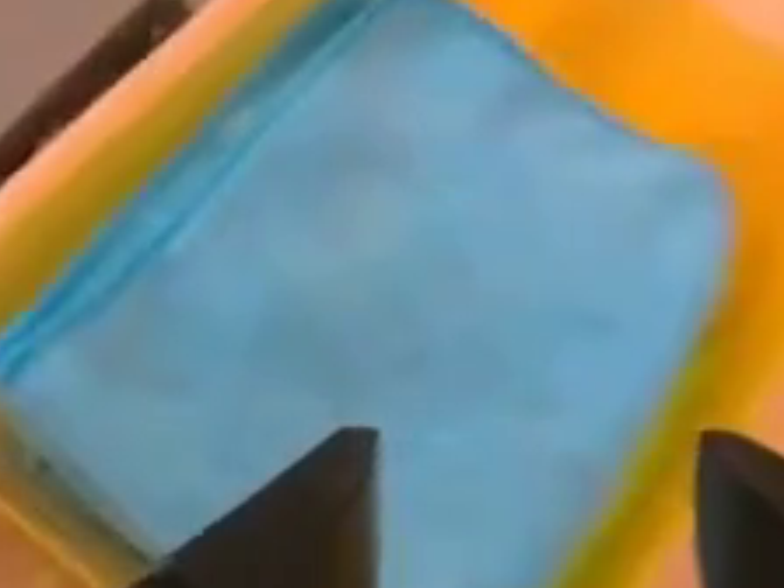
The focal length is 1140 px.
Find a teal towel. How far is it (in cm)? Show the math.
Pixel: (414, 257)
Endpoints: (169, 164), (609, 499)
Apparent span = sqrt((609 - 169)**2 + (499 - 164)**2) = 553 px
Physical span ~ 15.1 cm
Depth = focal length * physical span / apparent span = 1140 * 15.1 / 553 = 31.1 cm
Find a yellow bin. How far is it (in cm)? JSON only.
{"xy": [593, 5], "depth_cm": 43.1}
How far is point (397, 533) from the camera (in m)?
0.28
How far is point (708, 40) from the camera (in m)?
0.43
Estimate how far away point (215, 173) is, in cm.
31.8
